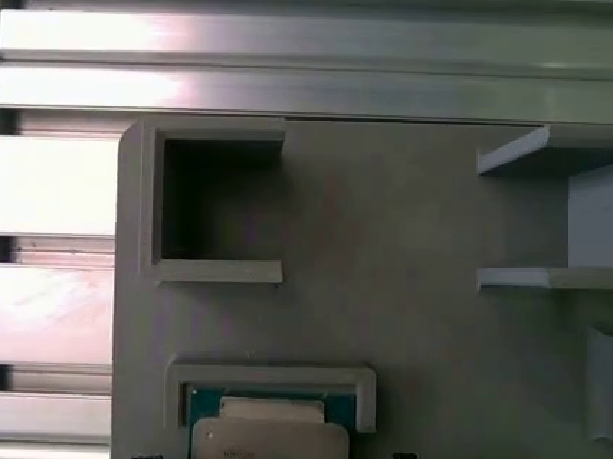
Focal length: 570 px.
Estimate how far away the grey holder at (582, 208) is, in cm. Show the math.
Physical span ≈ 3.7 cm
Edges: (582, 130), (582, 288)
Span in the image = 288 − 130 = 158 px
Depth = focal length × physical span / span in the image = 570 × 3.7 / 158 = 13.3 cm
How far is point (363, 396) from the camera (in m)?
0.157
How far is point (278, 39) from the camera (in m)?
0.180
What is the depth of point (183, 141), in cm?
13.8
